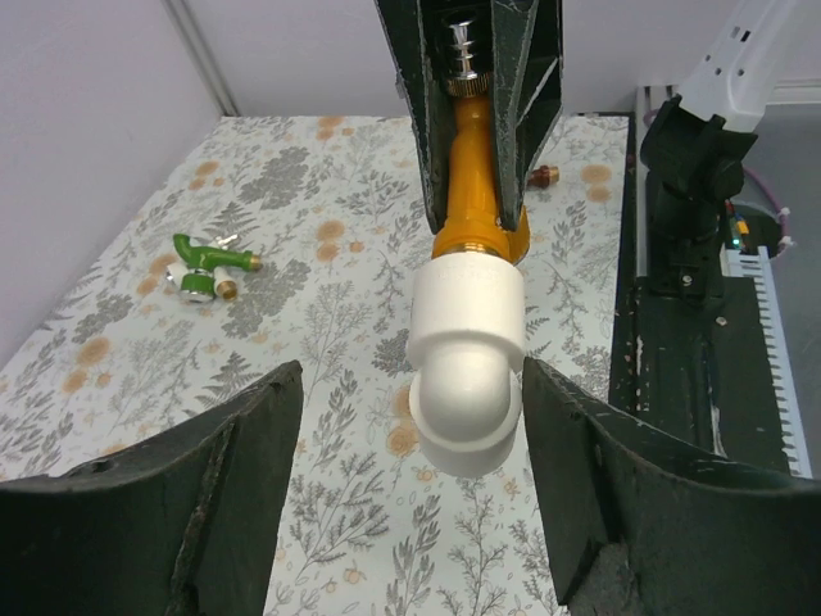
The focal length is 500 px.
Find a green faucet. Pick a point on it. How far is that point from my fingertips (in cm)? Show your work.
Where the fingertips would meet: pixel (411, 376), depth ≈ 14.9 cm
Green faucet: pixel (200, 259), depth ≈ 61.3 cm
Forward = object depth - fingertip depth = 61.3 - 14.9 = 46.4 cm
Right of the fingertips ≈ -26.4 cm
Down from the fingertips ≈ -8.0 cm
Distance = √(forward² + right² + down²) = √(46.4² + (-26.4)² + (-8.0)²) = 54.0 cm
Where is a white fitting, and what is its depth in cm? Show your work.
Pixel: (466, 340)
Edge pixels: (465, 253), (465, 475)
Size in pixels = 475 - 253 = 222 px
Real size ≈ 6.7 cm
Depth = focal length · real size / size in pixels = 500 · 6.7 / 222 = 15.1 cm
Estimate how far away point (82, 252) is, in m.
0.71
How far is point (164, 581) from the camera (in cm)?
6.8
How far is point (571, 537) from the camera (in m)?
0.10
